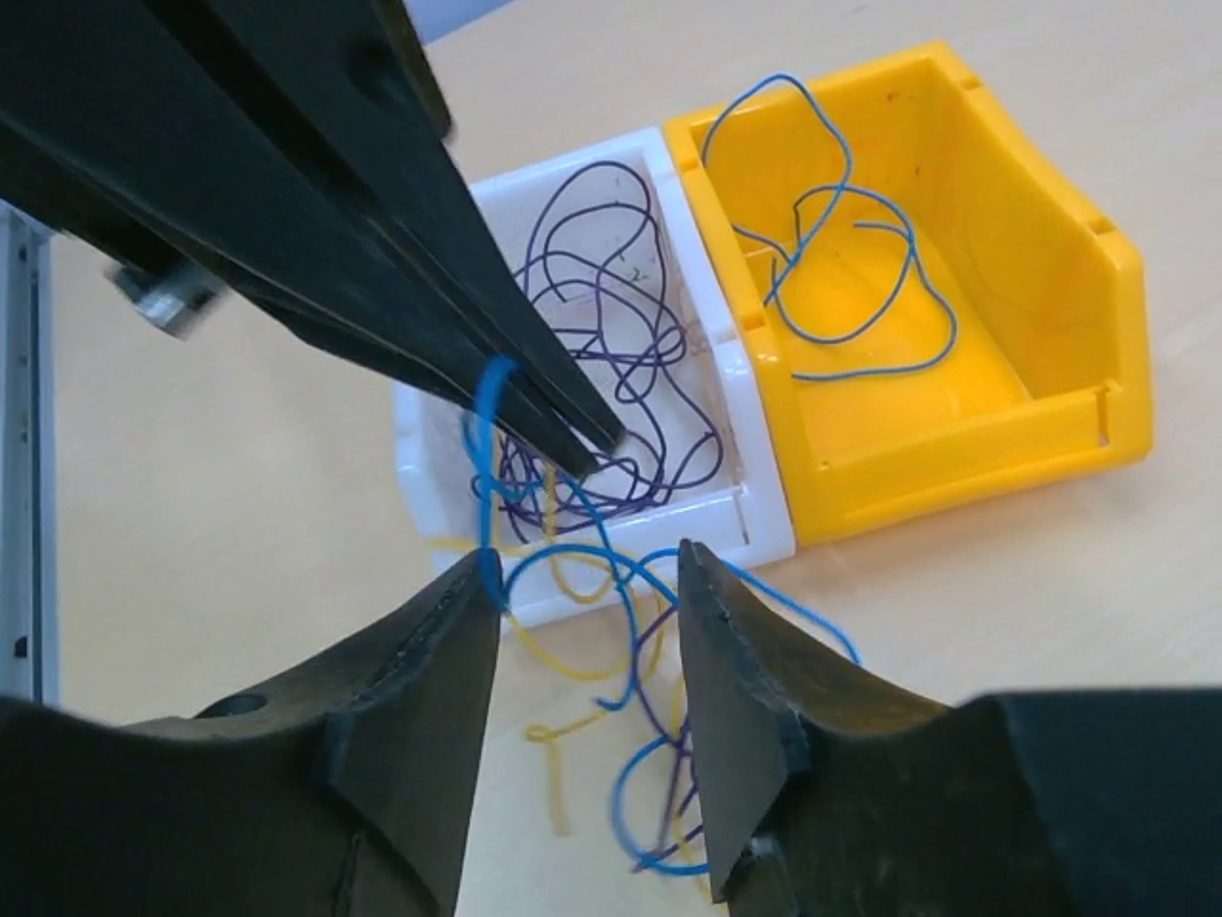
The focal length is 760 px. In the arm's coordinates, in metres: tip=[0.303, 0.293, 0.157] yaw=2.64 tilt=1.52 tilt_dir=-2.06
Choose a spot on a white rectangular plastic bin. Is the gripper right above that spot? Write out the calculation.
White rectangular plastic bin: pixel (736, 511)
Spot straight below the gripper: (680, 752)
Error right in the picture ≈ 0.029 m
Error up in the picture ≈ 0.064 m
Picture right, in the arm's axes = (cos(yaw), sin(yaw)) = (cos(2.64), sin(2.64)) = (-0.877, 0.481)
Picture up, in the arm's axes = (-sin(yaw), cos(yaw)) = (-0.481, -0.877)
Move = error right × picture right + error up × picture up = 0.029 × (-0.877, 0.481) + 0.064 × (-0.481, -0.877) = (-0.056, -0.042) m
New position = tip + move = (0.303, 0.293) + (-0.056, -0.042) = (0.247, 0.251) m
Length of the move = √((-0.056)² + (-0.042)²) = 0.070 m
Lined up (within 0.02 m)? 0.070 ≥ 0.02, so no
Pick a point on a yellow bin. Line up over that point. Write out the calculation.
Yellow bin: pixel (1066, 329)
Spot straight below the gripper: (680, 752)
Error right in the picture ≈ 0.149 m
Error up in the picture ≈ 0.116 m
Picture right, in the arm's axes = (cos(yaw), sin(yaw)) = (cos(2.64), sin(2.64)) = (-0.877, 0.481)
Picture up, in the arm's axes = (-sin(yaw), cos(yaw)) = (-0.481, -0.877)
Move = error right × picture right + error up × picture up = 0.149 × (-0.877, 0.481) + 0.116 × (-0.481, -0.877) = (-0.186, -0.030) m
New position = tip + move = (0.303, 0.293) + (-0.186, -0.030) = (0.117, 0.263) m
Length of the move = √((-0.186)² + (-0.030)²) = 0.188 m
Lined up to begin with (within 0.02 m)? 0.188 ≥ 0.02, so no
